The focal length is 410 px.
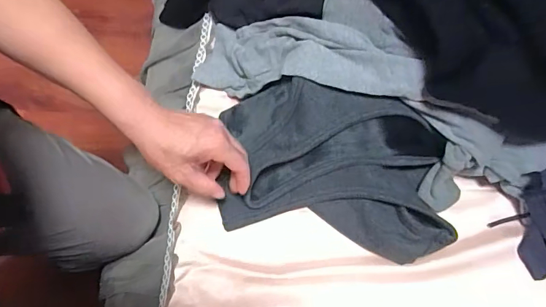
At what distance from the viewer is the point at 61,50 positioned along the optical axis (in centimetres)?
34.4

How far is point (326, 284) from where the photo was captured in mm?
467

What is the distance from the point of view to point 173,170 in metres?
0.403

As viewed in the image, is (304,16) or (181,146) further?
(304,16)

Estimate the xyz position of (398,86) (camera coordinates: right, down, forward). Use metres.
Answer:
(0.135, -0.072, 0.438)

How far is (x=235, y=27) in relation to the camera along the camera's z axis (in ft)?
1.795

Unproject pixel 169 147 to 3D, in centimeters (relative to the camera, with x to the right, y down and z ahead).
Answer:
(-9.9, -0.6, 39.1)

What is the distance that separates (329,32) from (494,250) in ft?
1.070

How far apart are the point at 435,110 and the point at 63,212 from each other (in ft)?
1.406

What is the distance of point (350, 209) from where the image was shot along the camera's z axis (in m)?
0.477

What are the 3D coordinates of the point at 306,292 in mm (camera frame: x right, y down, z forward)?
(38, 157, 460)

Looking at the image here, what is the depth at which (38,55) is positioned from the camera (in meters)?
0.343

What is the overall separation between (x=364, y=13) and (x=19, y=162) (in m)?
0.413

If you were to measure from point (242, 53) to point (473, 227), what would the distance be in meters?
0.367

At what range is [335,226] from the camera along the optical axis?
492mm

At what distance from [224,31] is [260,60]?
0.091 m

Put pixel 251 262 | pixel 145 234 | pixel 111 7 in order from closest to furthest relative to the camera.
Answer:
pixel 251 262 < pixel 145 234 < pixel 111 7

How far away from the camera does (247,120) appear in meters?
0.511

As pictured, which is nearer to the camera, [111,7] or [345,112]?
[345,112]

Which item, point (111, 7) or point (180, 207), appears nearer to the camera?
point (180, 207)

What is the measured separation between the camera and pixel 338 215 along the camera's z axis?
485mm

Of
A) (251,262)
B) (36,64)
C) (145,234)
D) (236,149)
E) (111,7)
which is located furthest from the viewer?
(111,7)

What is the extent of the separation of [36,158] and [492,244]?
21.37 inches
